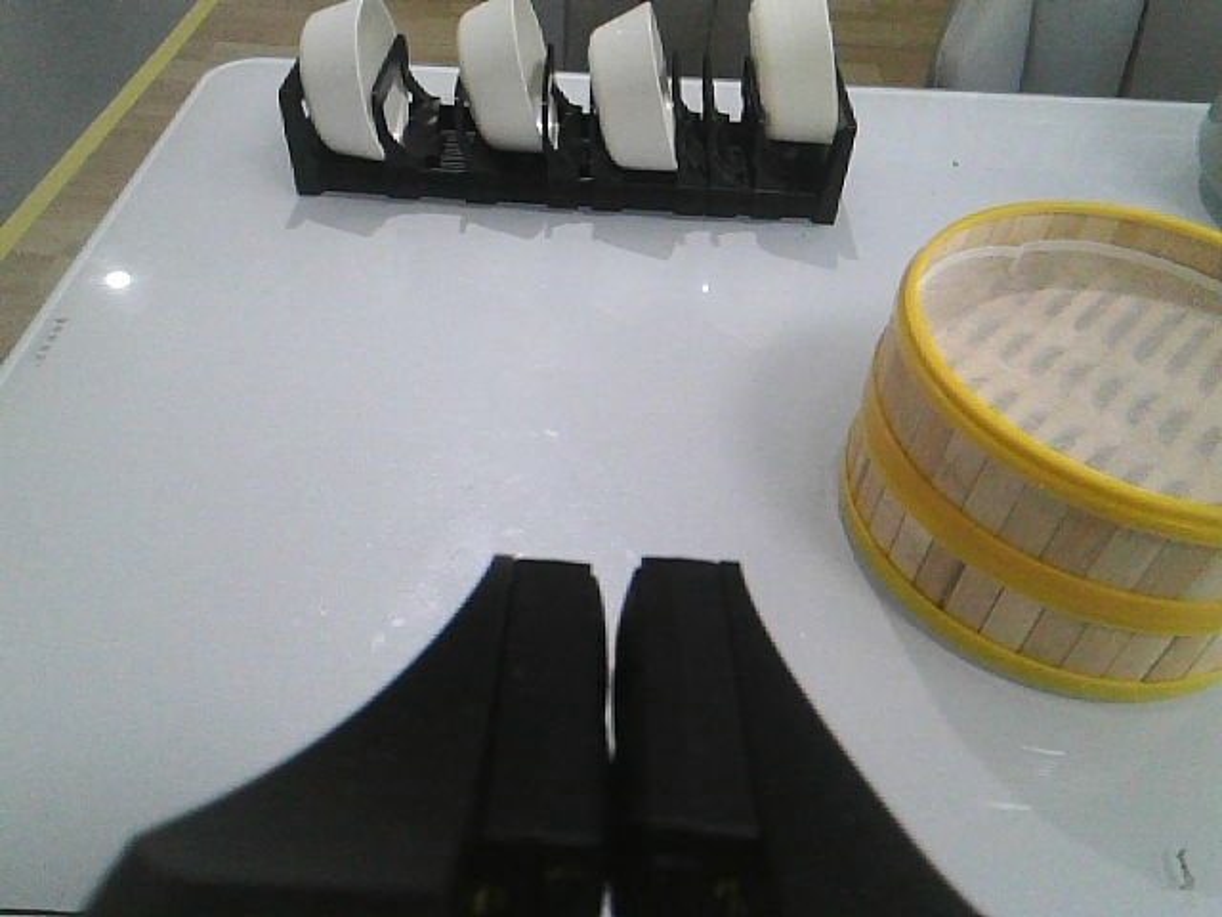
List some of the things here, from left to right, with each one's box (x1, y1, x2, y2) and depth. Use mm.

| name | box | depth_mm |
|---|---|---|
| black dish rack | [279, 34, 857, 224] | 707 |
| white cup | [300, 0, 411, 160] | 639 |
| white cup | [456, 0, 546, 153] | 645 |
| white cup | [588, 2, 678, 172] | 636 |
| white cup | [748, 0, 838, 143] | 626 |
| round bamboo steamer basket | [842, 203, 1222, 701] | 363 |
| gray chair | [930, 0, 1146, 96] | 961 |

